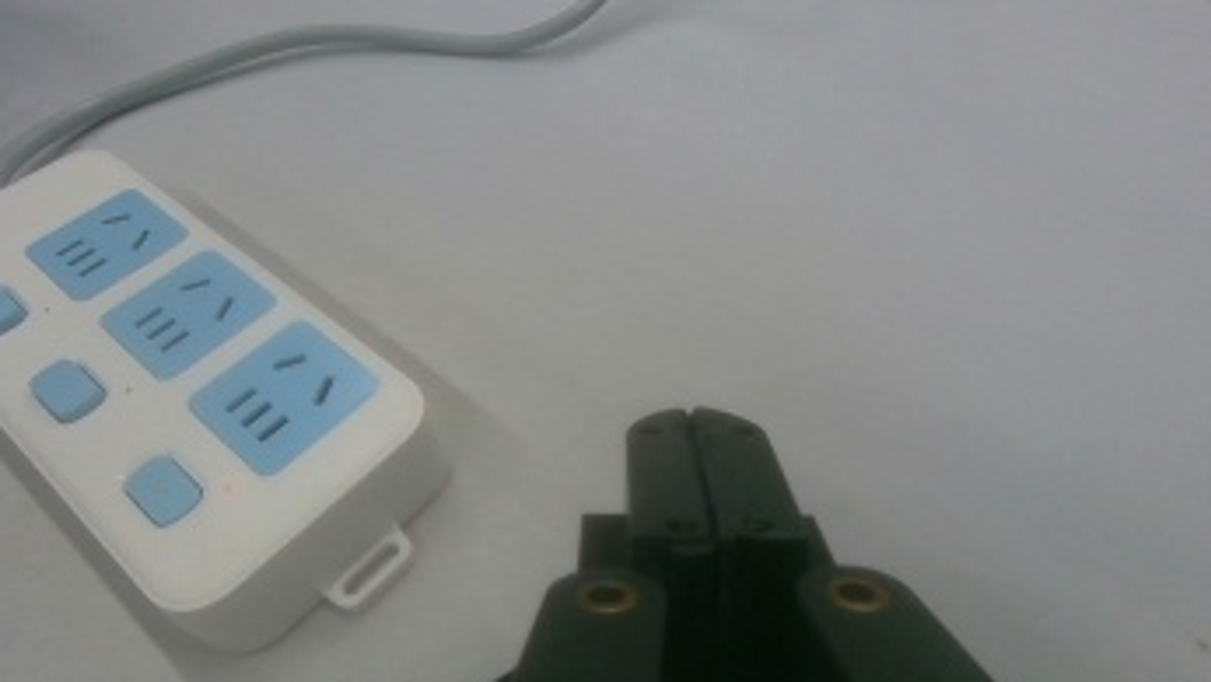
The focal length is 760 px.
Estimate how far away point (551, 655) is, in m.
0.063
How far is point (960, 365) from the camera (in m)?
0.211
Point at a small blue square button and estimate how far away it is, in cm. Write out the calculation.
Position in the image: (68, 389)
Edges: (47, 410), (86, 371)
Span in pixels = √((86 - 47)² + (410 - 371)²) = 55 px
Actual span ≈ 1.2 cm
Distance from the camera = focal length · actual span / span in pixels = 760 · 1.2 / 55 = 16.6 cm
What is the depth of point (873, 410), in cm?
20.3
